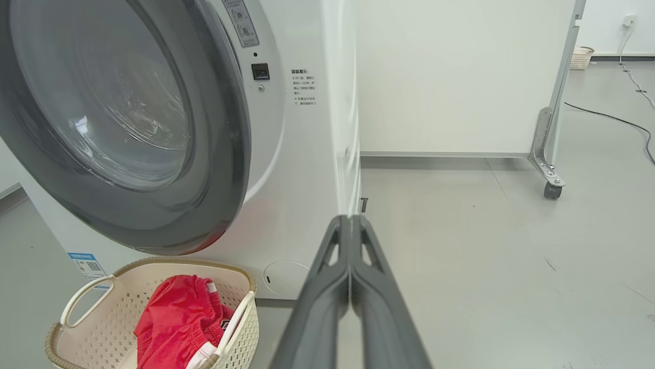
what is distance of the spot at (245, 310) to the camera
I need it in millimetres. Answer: Roughly 450 mm.
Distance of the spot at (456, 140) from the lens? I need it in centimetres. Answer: Roughly 100.6 cm.
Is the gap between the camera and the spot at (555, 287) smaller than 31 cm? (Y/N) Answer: N.
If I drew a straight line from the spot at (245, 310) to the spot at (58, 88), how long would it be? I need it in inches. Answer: Roughly 16.9 in.
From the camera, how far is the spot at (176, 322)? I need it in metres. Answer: Roughly 0.449 m.
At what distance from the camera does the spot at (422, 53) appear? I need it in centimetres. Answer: Roughly 89.4 cm.
